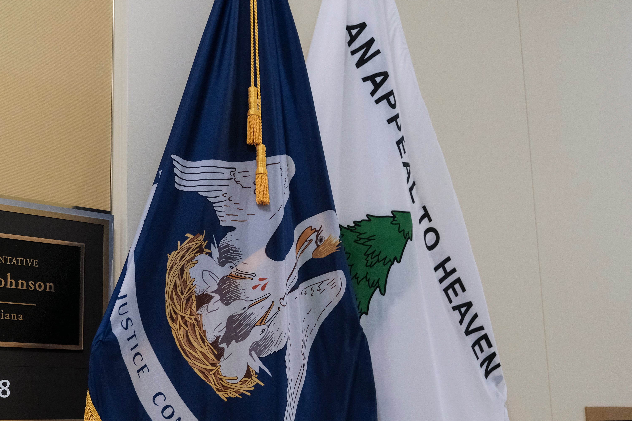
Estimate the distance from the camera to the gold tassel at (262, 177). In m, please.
1.39 meters
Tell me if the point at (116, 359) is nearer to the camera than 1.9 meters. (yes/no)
yes
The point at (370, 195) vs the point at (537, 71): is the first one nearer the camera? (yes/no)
yes
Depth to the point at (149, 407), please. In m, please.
1.29 meters
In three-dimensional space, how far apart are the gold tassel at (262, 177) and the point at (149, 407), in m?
0.35 meters
